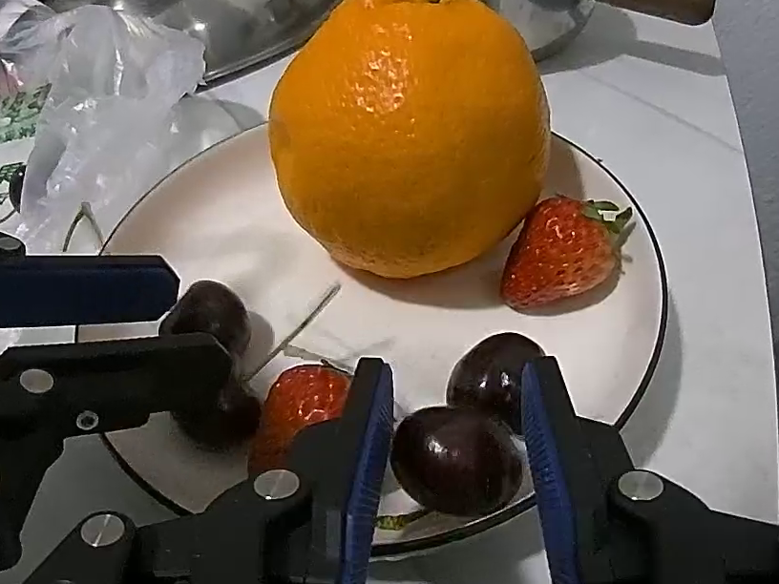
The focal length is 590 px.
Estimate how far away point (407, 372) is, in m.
0.17
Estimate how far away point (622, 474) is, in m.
0.09
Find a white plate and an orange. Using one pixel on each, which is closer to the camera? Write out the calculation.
White plate: at (212, 218), depth ≈ 22.1 cm
Orange: at (408, 122), depth ≈ 15.1 cm
Compare the depths: 15.1 < 22.1
Answer: orange
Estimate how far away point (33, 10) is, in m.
0.30
